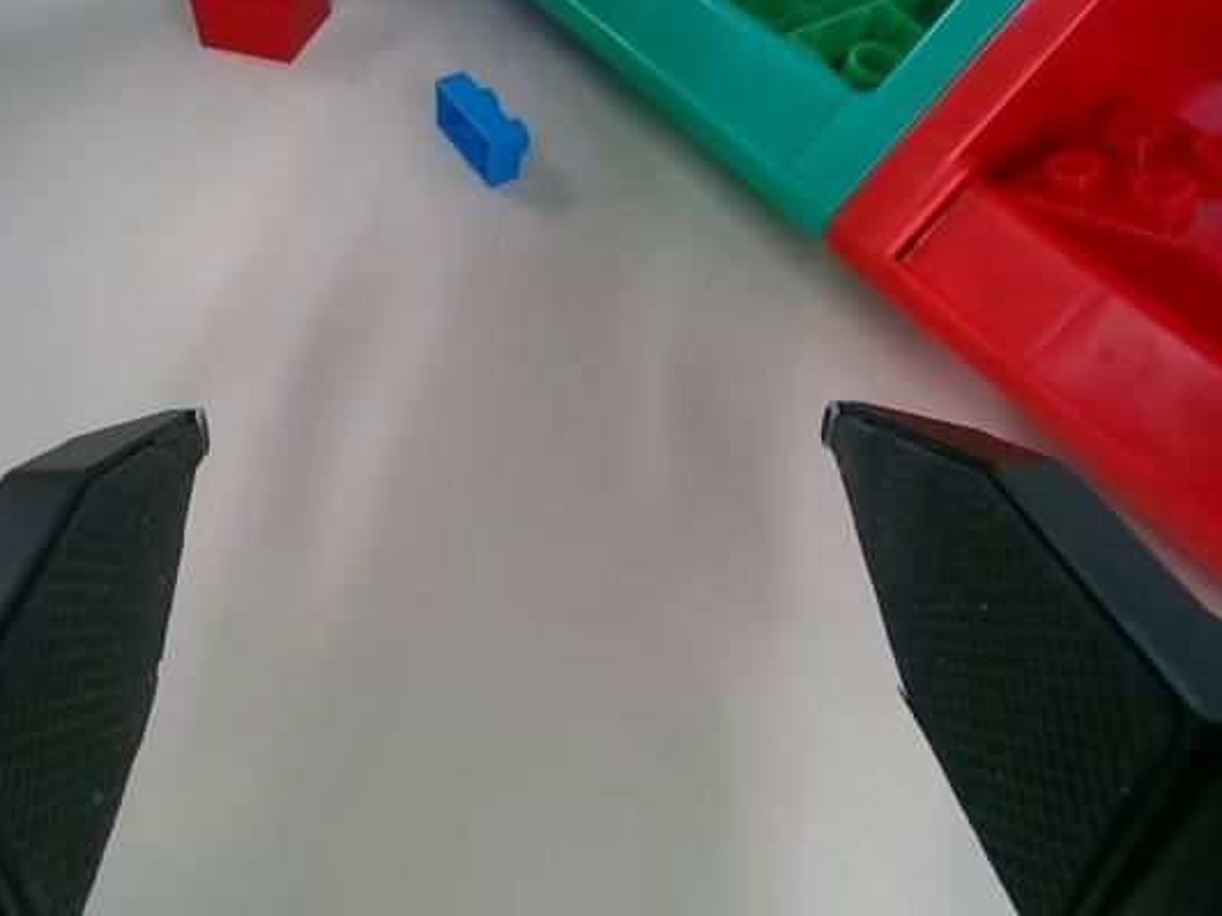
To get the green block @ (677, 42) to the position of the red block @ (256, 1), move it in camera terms 11.3cm left, 2.7cm up and 4.2cm forward.
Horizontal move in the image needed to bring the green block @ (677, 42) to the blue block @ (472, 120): left.
